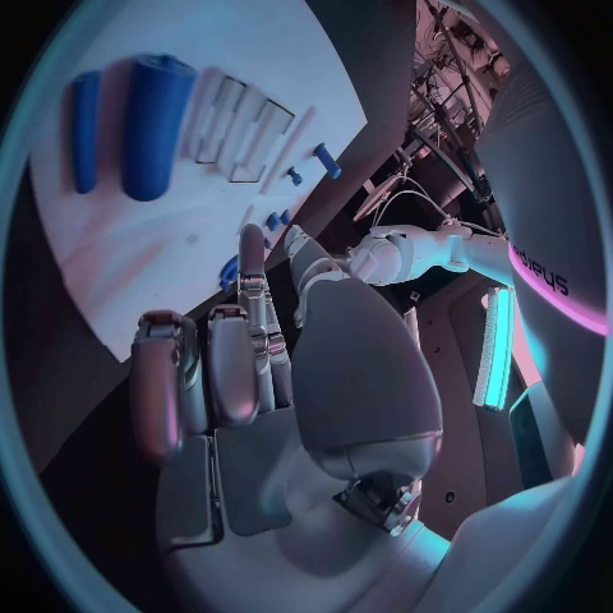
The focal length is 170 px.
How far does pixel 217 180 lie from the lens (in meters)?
0.14

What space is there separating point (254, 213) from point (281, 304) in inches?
25.74

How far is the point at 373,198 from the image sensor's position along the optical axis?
55.67 inches

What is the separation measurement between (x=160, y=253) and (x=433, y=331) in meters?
2.73

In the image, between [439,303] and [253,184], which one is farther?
[439,303]

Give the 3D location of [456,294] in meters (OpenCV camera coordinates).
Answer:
(2.319, -0.145, 1.959)

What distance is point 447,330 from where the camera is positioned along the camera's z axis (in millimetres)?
1769

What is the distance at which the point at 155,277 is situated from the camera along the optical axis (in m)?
0.15

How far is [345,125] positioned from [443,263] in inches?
16.02

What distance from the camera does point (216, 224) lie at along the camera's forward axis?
0.618ft

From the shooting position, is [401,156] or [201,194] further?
[401,156]

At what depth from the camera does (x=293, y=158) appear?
18.4 cm

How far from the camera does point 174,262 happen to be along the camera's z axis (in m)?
0.17

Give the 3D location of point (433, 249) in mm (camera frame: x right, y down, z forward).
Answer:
(342, -118, 361)

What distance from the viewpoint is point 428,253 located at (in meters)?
0.36

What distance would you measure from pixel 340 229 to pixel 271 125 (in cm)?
197.7

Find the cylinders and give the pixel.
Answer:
[157,109]

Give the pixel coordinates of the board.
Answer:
(129,242)
